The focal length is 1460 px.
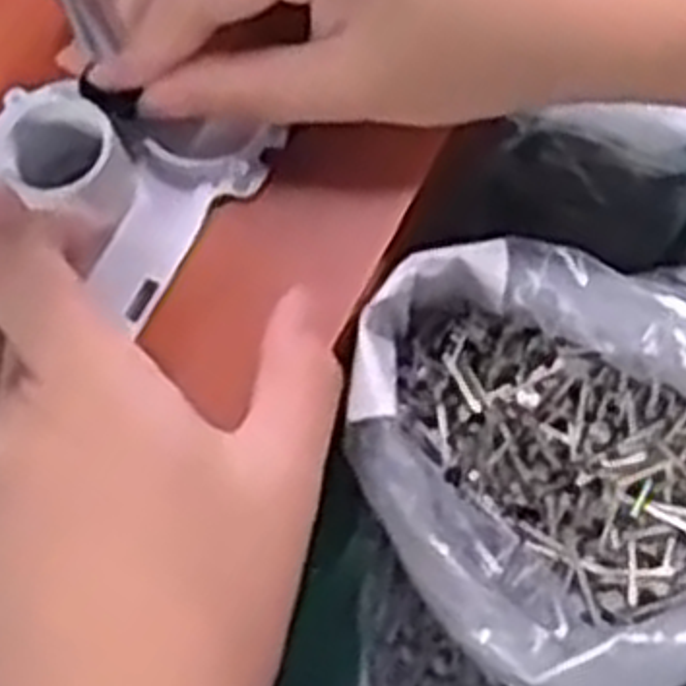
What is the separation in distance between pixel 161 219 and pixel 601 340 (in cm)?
11.2

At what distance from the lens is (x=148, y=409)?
0.30 metres

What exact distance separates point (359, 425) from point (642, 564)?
74mm

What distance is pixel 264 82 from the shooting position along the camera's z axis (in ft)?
1.11

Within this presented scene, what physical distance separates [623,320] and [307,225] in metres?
0.08

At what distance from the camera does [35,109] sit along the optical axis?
349 mm

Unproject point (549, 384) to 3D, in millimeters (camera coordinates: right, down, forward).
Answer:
(51, 10, 364)

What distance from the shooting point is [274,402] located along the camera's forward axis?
31.2 centimetres

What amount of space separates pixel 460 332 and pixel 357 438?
1.86 inches

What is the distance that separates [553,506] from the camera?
356mm

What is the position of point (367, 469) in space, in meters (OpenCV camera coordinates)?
(0.006, 0.029, 0.342)

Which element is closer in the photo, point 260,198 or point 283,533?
point 283,533

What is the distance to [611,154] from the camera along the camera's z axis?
1.320ft

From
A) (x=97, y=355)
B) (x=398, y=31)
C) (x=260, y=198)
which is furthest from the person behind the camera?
(x=260, y=198)

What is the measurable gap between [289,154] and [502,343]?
0.07 meters

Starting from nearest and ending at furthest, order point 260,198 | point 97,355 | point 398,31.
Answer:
point 97,355 → point 398,31 → point 260,198

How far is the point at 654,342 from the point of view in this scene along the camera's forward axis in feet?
1.14

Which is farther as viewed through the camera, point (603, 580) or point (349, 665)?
point (349, 665)

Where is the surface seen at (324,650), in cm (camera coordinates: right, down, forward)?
(-0.5, 7.8, 38.5)

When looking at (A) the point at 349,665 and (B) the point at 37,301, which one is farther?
(A) the point at 349,665

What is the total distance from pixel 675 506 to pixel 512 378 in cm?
5.0

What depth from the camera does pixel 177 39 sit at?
33.7 centimetres

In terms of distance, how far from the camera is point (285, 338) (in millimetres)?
320
